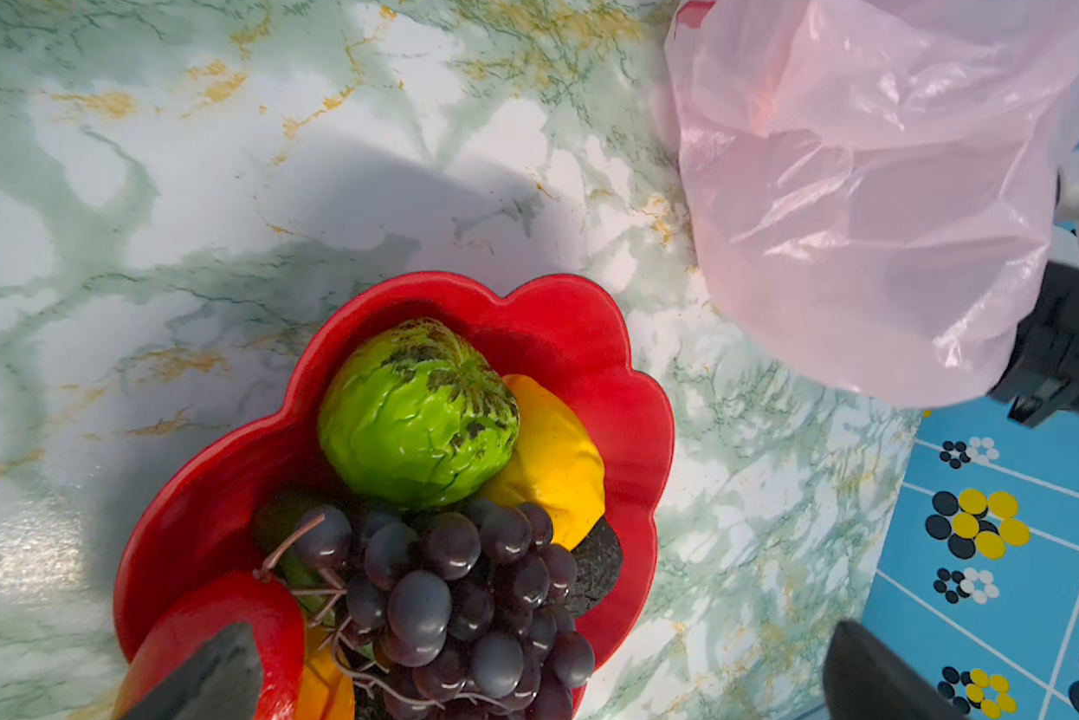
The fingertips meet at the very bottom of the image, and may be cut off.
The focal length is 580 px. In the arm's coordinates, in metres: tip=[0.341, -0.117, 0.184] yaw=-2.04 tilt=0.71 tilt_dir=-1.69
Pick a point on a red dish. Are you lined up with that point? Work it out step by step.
Red dish: at (551, 331)
Where the gripper would land if lowered straight down: (287, 408)
Error right in the image: about 0.125 m
Error up in the image: about 0.002 m
Image right, in the arm's axes = (cos(yaw), sin(yaw)) = (cos(-2.04), sin(-2.04)) = (-0.452, -0.892)
Image up, in the arm's axes = (-sin(yaw), cos(yaw)) = (0.892, -0.452)
Move = error right * image right + error up * image up = 0.125 * (-0.452, -0.892) + 0.002 * (0.892, -0.452) = (-0.055, -0.112) m
Goal = tip + move = (0.341, -0.117) + (-0.055, -0.112) = (0.286, -0.229) m
Length of the move = sqrt((-0.055)^2 + (-0.112)^2) = 0.125 m
Lined up (within 0.02 m)? 0.125 >= 0.02, so no
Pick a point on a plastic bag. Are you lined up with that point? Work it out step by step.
Plastic bag: at (978, 24)
Where the gripper would land if lowered straight down: (287, 408)
Error right in the image: about 0.202 m
Error up in the image: about 0.116 m
Image right, in the arm's axes = (cos(yaw), sin(yaw)) = (cos(-2.04), sin(-2.04)) = (-0.452, -0.892)
Image up, in the arm's axes = (-sin(yaw), cos(yaw)) = (0.892, -0.452)
Move = error right * image right + error up * image up = 0.202 * (-0.452, -0.892) + 0.116 * (0.892, -0.452) = (0.012, -0.233) m
Goal = tip + move = (0.341, -0.117) + (0.012, -0.233) = (0.353, -0.350) m
Length of the move = sqrt(0.012^2 + (-0.233)^2) = 0.233 m
Lined up (within 0.02 m)? 0.233 >= 0.02, so no
